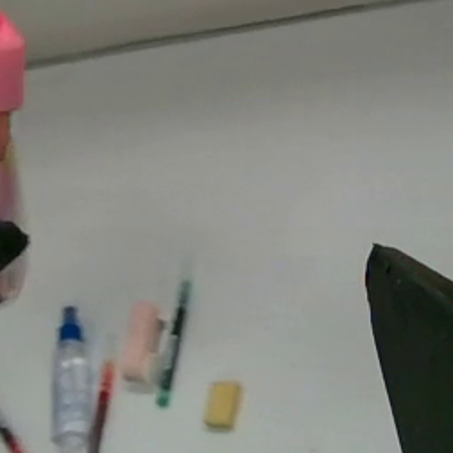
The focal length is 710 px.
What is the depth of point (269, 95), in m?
0.73
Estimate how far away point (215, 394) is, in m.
0.55
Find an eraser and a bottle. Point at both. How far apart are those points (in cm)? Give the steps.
Eraser: pixel (222, 407), depth ≈ 54.0 cm
Bottle: pixel (70, 358), depth ≈ 62.2 cm
Difference in the image plane ≈ 13.1 cm
Depth difference = 62.2 − 54.0 = 8.2 cm
Total distance = √(difference in the image plane² + depth difference²) = √(13.1² + 8.2²) = 15.5 cm
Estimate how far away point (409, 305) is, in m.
0.12
